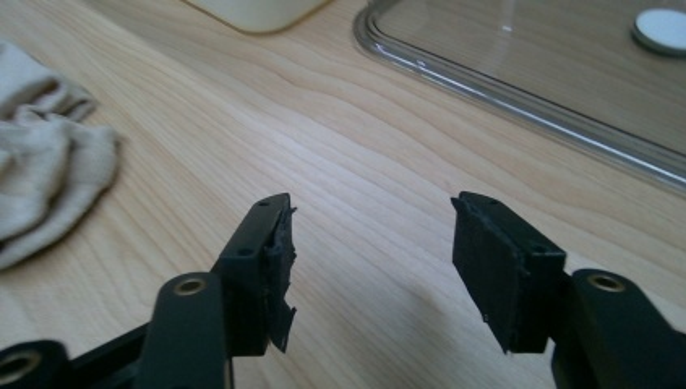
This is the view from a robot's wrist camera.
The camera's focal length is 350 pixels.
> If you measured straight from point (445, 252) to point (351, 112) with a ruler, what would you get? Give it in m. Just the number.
0.082
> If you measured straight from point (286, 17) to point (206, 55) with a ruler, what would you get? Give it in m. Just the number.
0.051
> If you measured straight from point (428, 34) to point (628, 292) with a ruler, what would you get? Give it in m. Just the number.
0.180
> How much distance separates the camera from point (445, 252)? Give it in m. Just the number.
0.131
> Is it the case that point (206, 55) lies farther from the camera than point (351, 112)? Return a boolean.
true
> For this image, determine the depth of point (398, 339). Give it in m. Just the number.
0.115
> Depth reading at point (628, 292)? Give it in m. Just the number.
0.061
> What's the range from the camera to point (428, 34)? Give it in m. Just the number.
0.204
